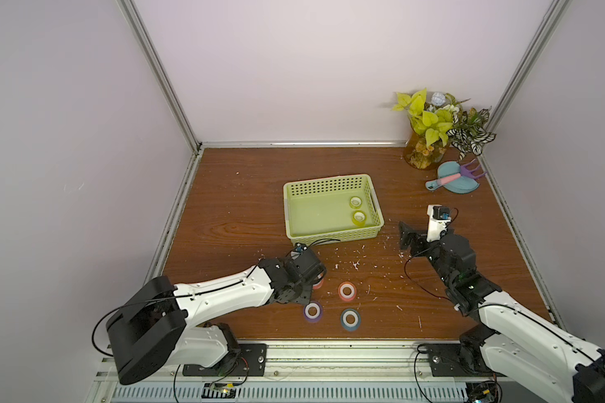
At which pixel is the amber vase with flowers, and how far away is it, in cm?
(421, 155), 110.4 cm
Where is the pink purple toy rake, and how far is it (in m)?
(464, 172), 1.133 m
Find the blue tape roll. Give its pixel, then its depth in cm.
(350, 318), 81.3 cm
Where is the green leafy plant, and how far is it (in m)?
(463, 131), 0.913 m
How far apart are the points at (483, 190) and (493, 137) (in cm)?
23.5
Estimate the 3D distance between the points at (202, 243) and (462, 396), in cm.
82.6
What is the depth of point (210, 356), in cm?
60.6
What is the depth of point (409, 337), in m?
0.78
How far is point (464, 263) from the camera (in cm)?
61.8
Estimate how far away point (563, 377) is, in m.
0.46
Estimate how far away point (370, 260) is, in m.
0.92
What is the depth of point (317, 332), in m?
0.80
